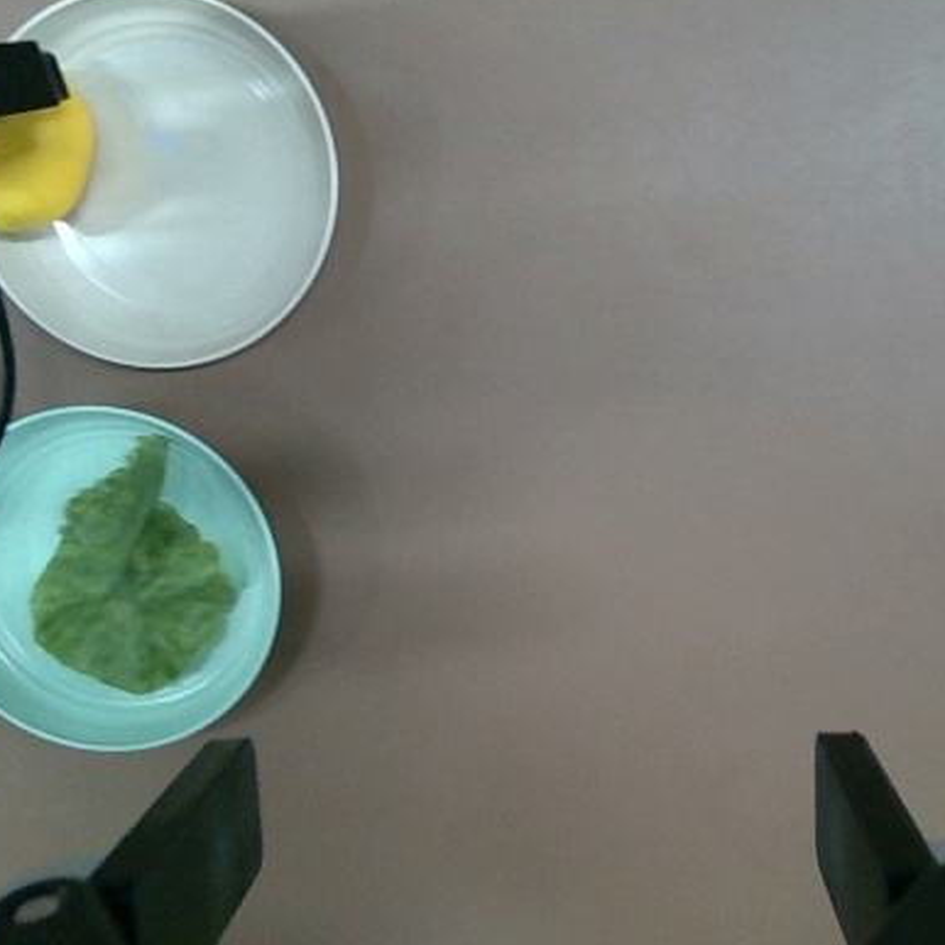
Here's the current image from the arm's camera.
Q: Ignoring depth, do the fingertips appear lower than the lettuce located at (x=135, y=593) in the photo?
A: Yep.
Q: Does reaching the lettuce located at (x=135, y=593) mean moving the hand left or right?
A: Pretty sure it's left.
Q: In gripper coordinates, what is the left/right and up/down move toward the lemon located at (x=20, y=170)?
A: It's 26.3 cm left and 13.6 cm up in the gripper's frame.
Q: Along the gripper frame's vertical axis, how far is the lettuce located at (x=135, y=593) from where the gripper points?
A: It's 9.0 cm down.
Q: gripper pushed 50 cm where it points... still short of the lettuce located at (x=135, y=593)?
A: Nope.
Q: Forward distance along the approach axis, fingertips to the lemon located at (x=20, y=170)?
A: 30.4 cm from the fingertips.
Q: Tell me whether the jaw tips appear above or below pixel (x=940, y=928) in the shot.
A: The jaw tips appear above pixel (x=940, y=928) in the shot.
